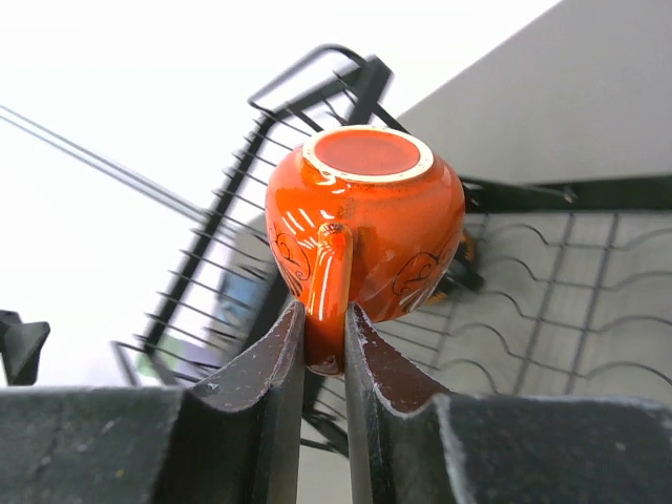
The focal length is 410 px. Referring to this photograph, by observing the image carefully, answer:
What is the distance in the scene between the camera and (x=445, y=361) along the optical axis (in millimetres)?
401

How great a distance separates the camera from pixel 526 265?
381 mm

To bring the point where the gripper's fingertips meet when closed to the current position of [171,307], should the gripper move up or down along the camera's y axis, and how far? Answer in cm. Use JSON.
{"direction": "down", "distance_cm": 3.0}

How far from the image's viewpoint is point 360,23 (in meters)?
0.63

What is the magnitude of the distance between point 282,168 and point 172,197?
95.5cm

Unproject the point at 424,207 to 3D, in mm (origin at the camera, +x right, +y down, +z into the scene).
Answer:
(32, -17, 146)

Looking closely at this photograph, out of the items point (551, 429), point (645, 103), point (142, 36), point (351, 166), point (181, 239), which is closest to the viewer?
point (551, 429)

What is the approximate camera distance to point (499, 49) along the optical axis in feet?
1.96

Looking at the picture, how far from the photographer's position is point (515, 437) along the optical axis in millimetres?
32

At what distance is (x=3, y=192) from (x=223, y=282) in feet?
1.58

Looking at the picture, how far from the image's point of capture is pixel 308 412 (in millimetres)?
472

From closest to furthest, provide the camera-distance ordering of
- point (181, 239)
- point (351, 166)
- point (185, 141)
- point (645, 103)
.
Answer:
point (351, 166) → point (645, 103) → point (185, 141) → point (181, 239)

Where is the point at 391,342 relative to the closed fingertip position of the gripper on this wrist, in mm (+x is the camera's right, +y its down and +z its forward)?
(67, 80, 322)

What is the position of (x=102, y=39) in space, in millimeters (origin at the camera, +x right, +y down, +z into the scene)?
(-403, -373, 701)

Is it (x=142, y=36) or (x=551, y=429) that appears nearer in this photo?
(x=551, y=429)

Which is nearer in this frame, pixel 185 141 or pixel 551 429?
pixel 551 429

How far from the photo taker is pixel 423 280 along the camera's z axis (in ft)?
0.51

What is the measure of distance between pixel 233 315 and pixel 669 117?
645mm

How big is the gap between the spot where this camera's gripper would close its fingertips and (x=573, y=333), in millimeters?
262

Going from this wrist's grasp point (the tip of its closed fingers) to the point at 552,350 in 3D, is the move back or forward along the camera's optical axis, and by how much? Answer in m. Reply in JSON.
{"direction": "forward", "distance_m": 0.180}

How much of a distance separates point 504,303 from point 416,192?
0.27m

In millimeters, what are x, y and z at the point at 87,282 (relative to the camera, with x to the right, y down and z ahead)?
(-521, 58, 856)

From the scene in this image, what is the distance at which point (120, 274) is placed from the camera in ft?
2.97

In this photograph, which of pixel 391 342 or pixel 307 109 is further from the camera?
pixel 391 342

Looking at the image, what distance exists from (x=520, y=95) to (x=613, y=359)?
0.36 metres

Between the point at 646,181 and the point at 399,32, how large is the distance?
0.47m

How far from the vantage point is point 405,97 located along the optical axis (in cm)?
73.0
